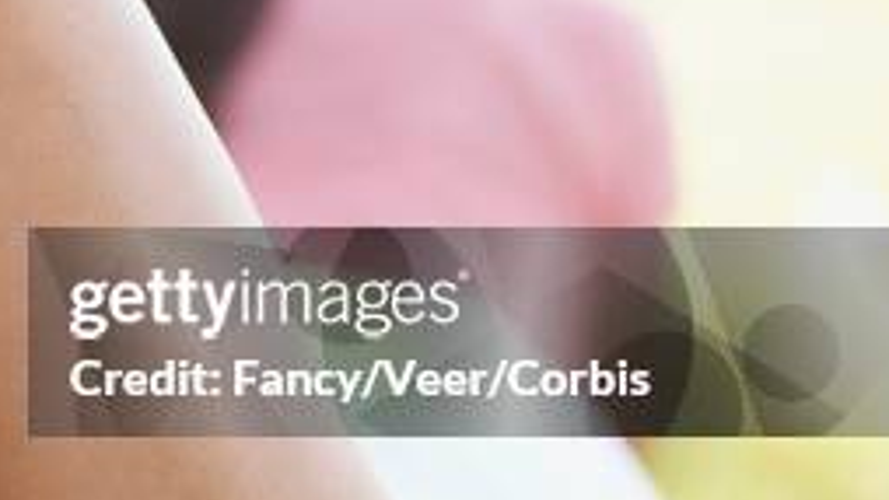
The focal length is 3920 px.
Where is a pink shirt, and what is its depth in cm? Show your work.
Pixel: (442, 89)
Edges: (239, 57), (666, 127)
Size in pixels = sqrt((666 - 239)^2 + (127 - 57)^2) = 433 px
True size ≈ 22.0 cm
Depth = focal length * true size / size in pixels = 3920 * 22.0 / 433 = 199.2 cm
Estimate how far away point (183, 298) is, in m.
1.191
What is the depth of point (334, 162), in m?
1.959
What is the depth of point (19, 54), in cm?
119.9
